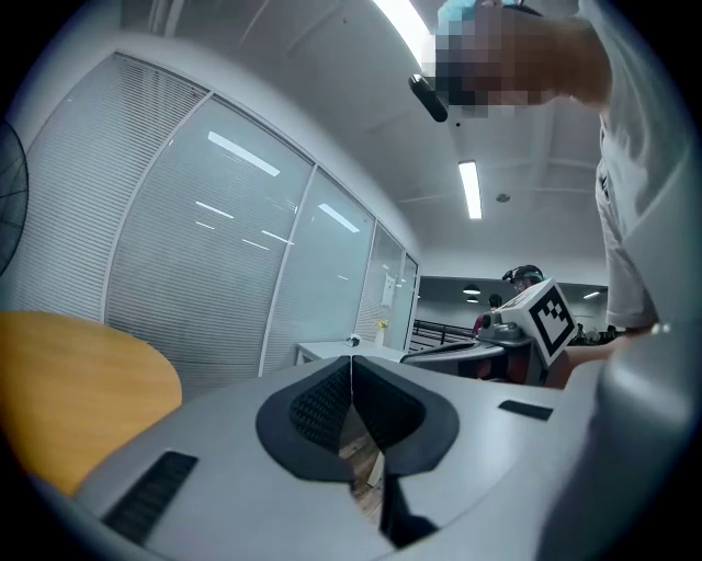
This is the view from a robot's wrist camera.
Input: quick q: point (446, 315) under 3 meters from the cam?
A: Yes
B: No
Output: B
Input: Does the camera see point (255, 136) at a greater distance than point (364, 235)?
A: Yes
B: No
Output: B
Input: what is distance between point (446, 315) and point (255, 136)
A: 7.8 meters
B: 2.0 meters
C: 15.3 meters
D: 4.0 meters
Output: A
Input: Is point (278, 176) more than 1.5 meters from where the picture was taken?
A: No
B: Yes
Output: A
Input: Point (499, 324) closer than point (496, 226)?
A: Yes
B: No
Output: A
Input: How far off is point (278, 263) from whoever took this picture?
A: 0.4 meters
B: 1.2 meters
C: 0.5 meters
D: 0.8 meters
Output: B
